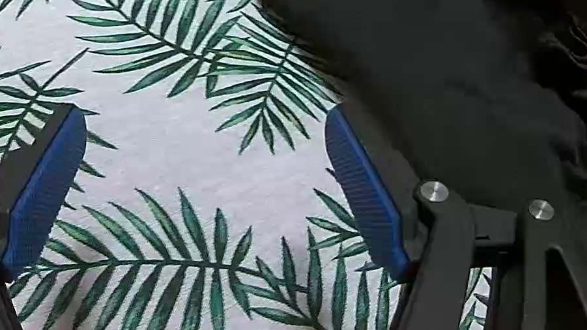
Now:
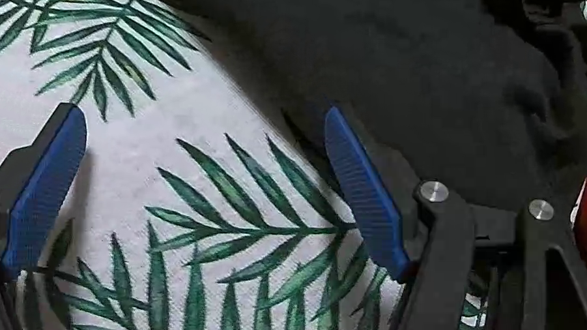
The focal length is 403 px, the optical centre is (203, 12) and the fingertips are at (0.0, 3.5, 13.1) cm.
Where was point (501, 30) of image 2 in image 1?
[548, 98]
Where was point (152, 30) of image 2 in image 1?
[302, 86]
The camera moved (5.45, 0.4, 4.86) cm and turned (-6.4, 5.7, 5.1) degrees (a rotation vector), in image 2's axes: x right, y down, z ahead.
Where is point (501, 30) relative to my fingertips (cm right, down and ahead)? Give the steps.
Match in image 1: (548, 98)
Lens distortion: too large to triangulate
Depth by eye ≈ 17.7 cm
Right of the camera ≈ 16.4 cm
Down from the camera ≈ 1.0 cm
From the fingertips = (right, down, depth) - fingertips = (16.4, 1.0, 17.7) - (0.0, 3.5, 13.1) = (16.4, -2.5, 4.6) cm
Between the fingers? no
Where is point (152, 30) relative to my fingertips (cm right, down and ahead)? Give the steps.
Match in image 1: (302, 86)
Lens distortion: small
Corrected for the turn = (302, 86) rotated by (6.4, -5.7, -5.1) degrees = (263, 32)
Shift in x = 263 - 152 = 111 px
Pixels from centre = 263 - 203 = 60 px
Depth = (focal length * move right - pixels from centre * move ahead) / shift = (403 * 5.45 - 60 * 4.86) / 111 = (2196.35 - 291.6) / 111 = 1904.75 / 111 = 17.2 cm
Right of the camera = (x - centre x) * depth / focal length = (152 - 203) * 17.2 / 403 = -2.2 cm
Down from the camera = (y - centre y) * depth / focal length = (30 - 12) * 17.2 / 403 = 0.8 cm
From the fingertips = (right, down, depth) - fingertips = (-2.2, 0.8, 17.2) - (0.0, 3.5, 13.1) = (-2.2, -2.7, 4.1) cm
Between the fingers? no
